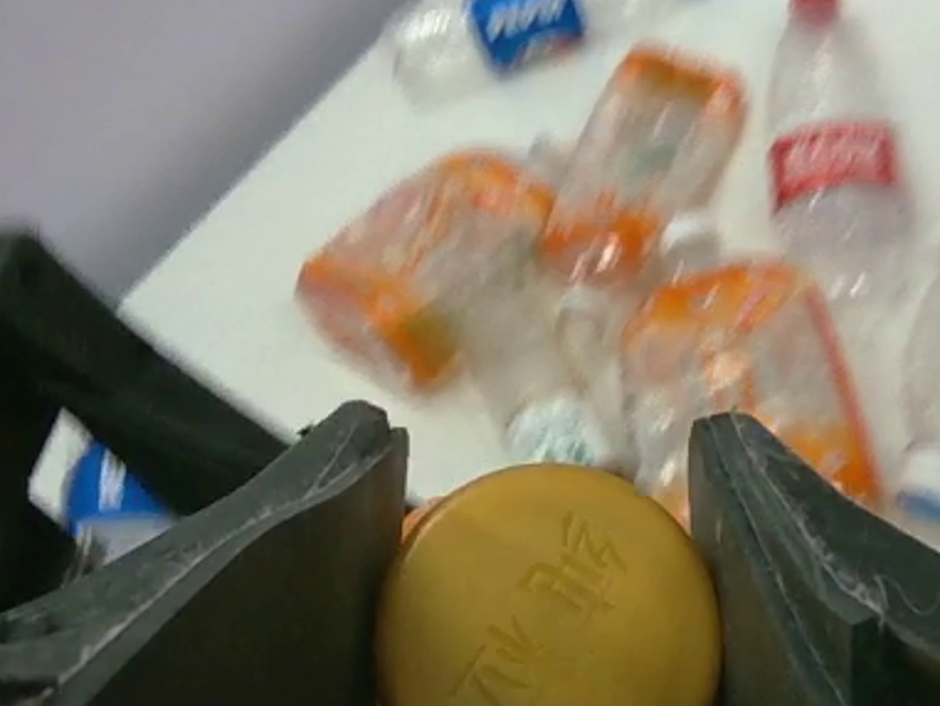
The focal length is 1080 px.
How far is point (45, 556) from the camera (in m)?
0.255
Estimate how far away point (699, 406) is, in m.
0.496
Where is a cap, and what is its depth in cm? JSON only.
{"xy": [548, 613], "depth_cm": 11.0}
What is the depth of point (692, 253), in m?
0.566
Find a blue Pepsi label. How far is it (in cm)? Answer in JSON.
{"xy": [526, 13], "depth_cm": 74.1}
